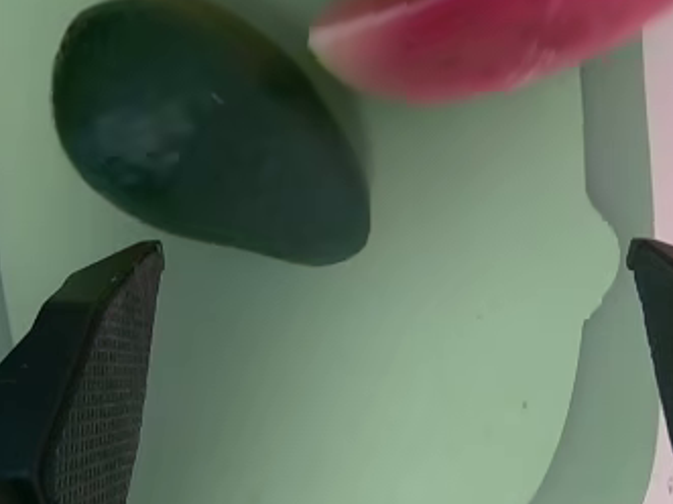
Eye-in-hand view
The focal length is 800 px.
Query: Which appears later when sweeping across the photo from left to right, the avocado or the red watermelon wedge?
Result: the red watermelon wedge
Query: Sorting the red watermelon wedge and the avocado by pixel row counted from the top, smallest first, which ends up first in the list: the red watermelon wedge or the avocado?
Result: the red watermelon wedge
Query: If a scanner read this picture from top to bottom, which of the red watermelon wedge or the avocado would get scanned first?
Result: the red watermelon wedge
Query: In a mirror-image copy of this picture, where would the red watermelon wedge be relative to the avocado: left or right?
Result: left
